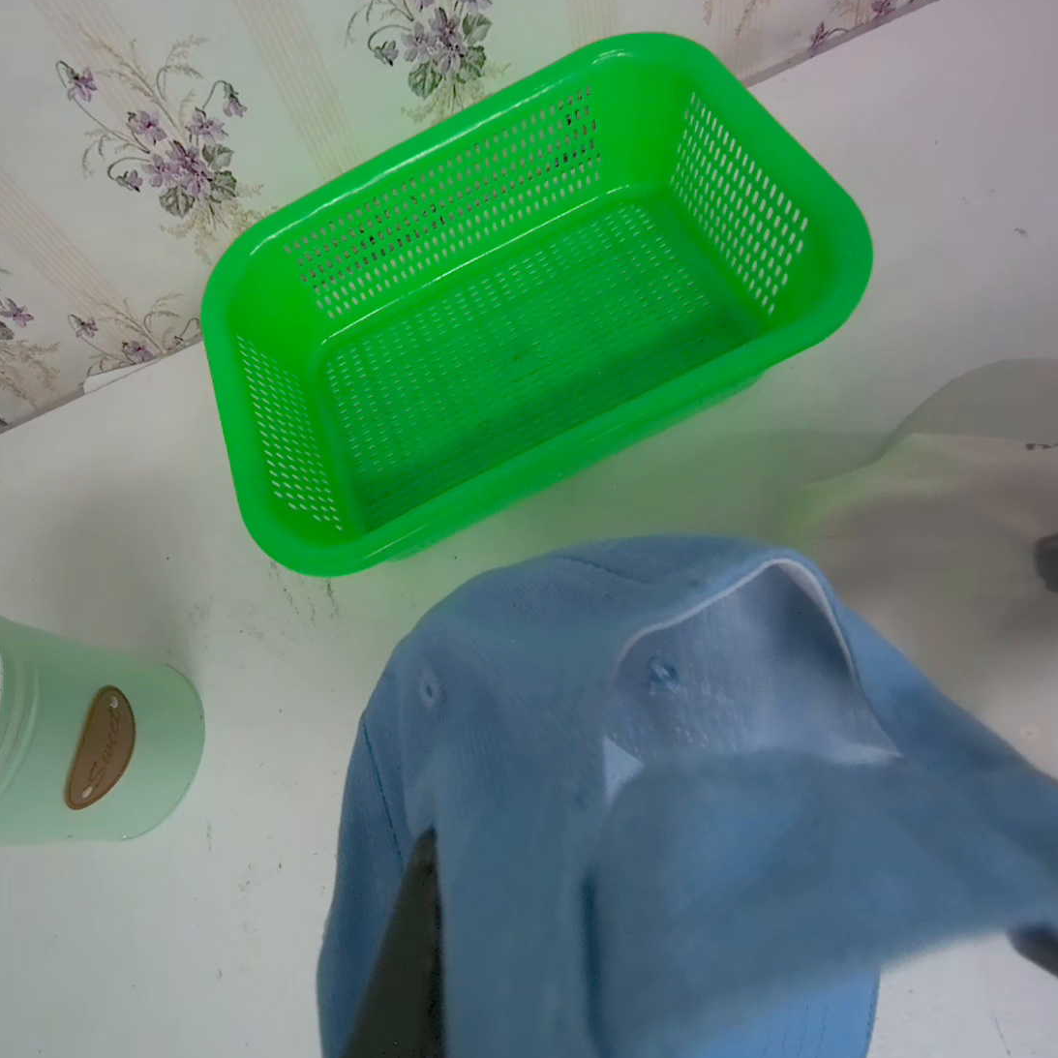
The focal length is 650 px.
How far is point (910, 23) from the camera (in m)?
0.514
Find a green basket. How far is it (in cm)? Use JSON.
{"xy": [565, 266], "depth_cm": 50.1}
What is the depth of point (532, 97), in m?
0.450
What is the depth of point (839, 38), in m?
0.558
